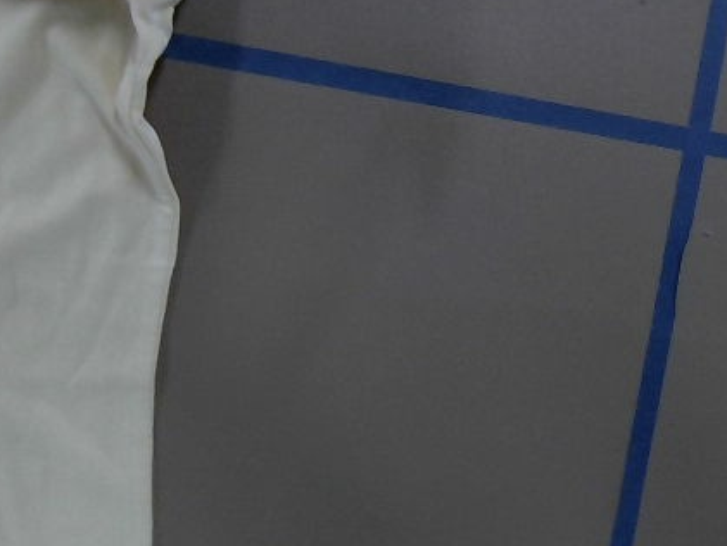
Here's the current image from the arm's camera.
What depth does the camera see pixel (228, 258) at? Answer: approx. 0.317 m
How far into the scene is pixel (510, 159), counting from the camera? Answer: approx. 0.317 m
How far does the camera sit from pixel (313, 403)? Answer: approx. 0.324 m
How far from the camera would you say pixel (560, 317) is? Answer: approx. 0.324 m
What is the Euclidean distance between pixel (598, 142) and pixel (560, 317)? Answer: approx. 0.073 m
